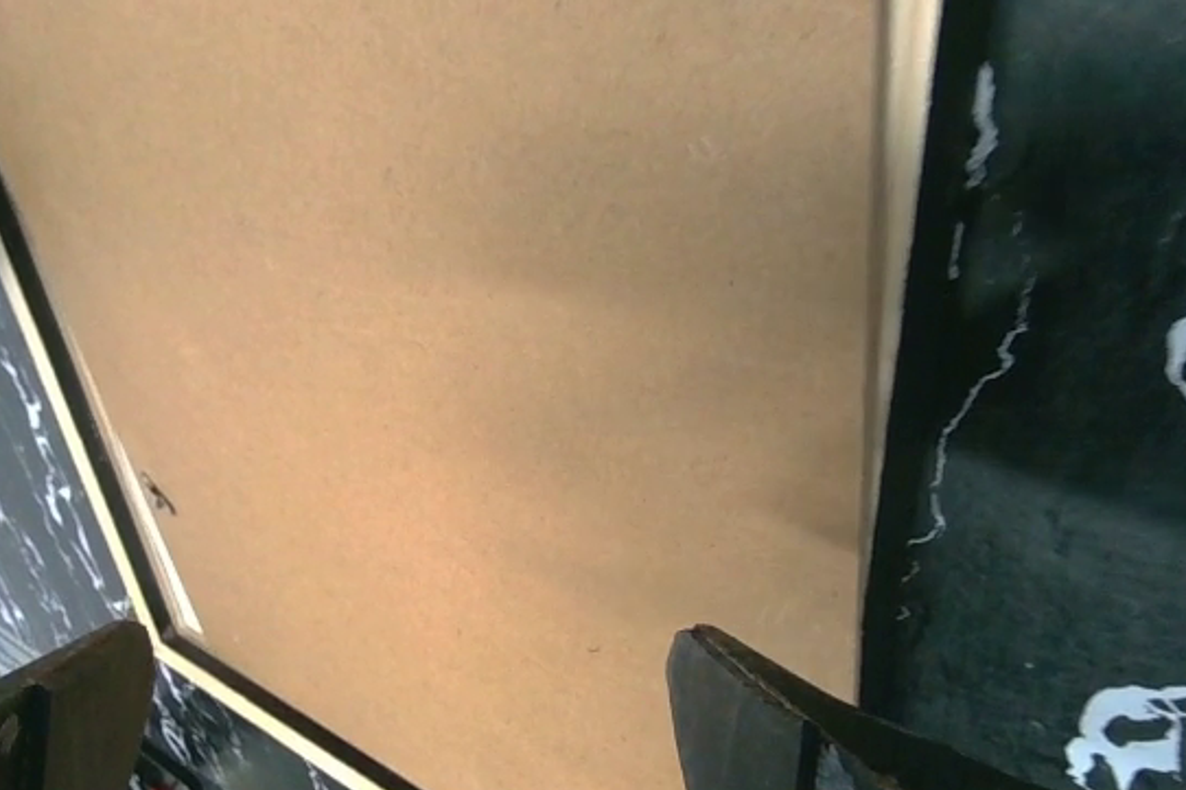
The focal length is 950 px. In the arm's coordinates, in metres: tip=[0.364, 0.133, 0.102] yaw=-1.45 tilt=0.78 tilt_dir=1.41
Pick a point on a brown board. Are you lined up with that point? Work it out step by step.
Brown board: pixel (449, 239)
Spot straight below the gripper: (667, 453)
Error right in the image ≈ -0.058 m
Error up in the image ≈ 0.030 m
Image right, in the arm's axes = (cos(yaw), sin(yaw)) = (cos(-1.45), sin(-1.45)) = (0.121, -0.993)
Image up, in the arm's axes = (-sin(yaw), cos(yaw)) = (0.993, 0.121)
Move = error right × image right + error up × image up = -0.058 × (0.121, -0.993) + 0.030 × (0.993, 0.121) = (0.023, 0.061) m
New position = tip + move = (0.364, 0.133) + (0.023, 0.061) = (0.387, 0.194) m
Distance to move = √(0.023² + 0.061²) = 0.065 m
Lined up (within 0.02 m)? 0.065 ≥ 0.02, so no
